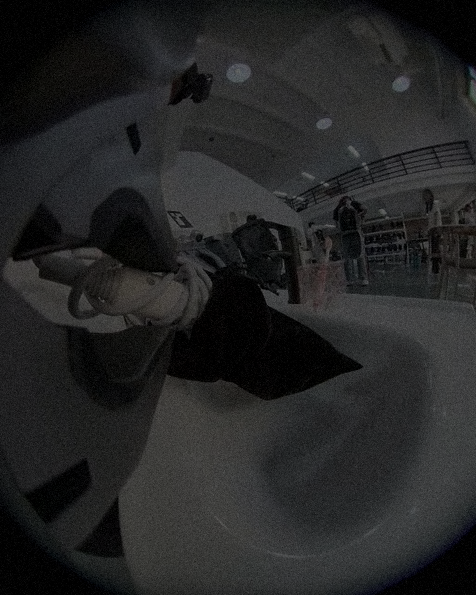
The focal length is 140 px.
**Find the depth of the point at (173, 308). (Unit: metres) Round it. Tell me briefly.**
Its depth is about 0.1 metres.

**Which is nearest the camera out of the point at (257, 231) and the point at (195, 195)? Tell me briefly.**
The point at (257, 231) is closer to the camera.

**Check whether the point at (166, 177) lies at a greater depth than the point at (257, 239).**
Yes

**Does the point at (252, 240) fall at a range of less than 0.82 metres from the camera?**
No

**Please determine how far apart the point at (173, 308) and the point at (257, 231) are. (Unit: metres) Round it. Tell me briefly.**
About 1.3 metres apart.

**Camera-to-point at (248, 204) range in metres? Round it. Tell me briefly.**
Approximately 3.1 metres.

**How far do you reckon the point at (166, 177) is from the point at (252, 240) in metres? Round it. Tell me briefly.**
Somewhere around 1.8 metres.

